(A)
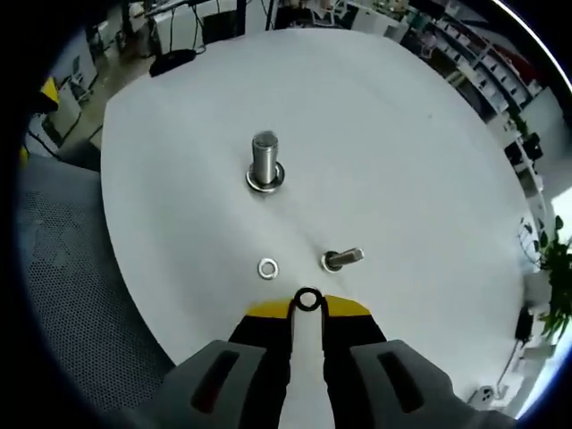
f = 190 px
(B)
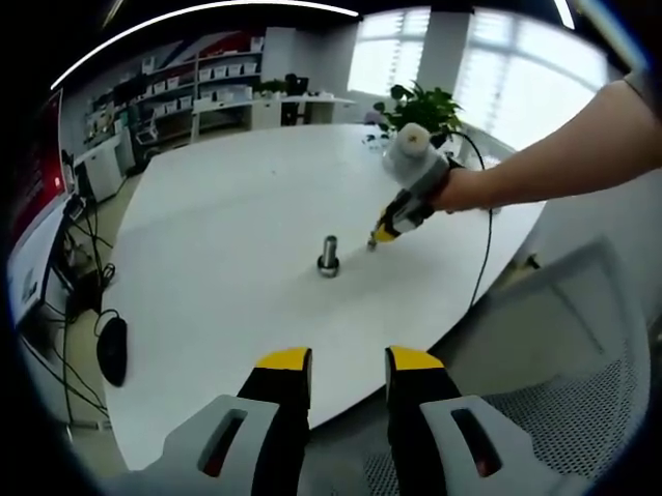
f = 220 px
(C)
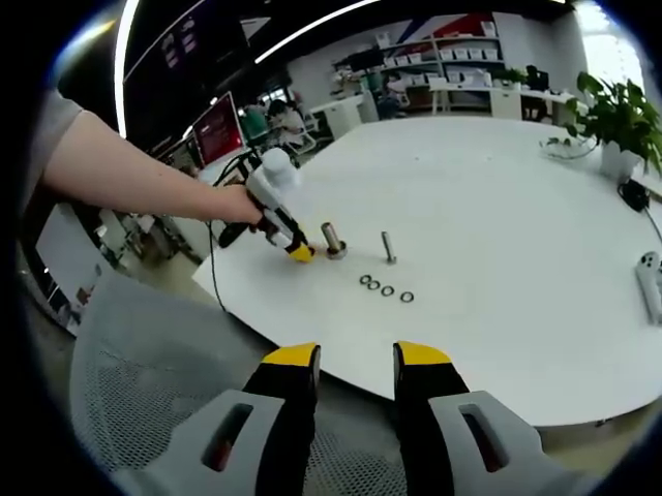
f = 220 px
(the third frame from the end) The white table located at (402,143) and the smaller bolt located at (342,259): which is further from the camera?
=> The white table.
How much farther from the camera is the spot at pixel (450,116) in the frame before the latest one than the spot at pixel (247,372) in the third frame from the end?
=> 737 mm.
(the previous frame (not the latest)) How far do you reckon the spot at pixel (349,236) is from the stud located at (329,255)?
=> 111 mm.
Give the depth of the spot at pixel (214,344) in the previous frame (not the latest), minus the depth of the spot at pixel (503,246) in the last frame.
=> -39 mm.
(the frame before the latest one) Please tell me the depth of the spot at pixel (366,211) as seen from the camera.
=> 499 mm.
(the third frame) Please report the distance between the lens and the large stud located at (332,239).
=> 363 mm.
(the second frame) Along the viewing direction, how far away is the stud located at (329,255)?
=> 326 mm.
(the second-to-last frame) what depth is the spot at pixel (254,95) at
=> 2542 mm.
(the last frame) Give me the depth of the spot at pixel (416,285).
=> 292 mm.
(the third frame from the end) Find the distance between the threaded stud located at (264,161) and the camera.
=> 142 mm.
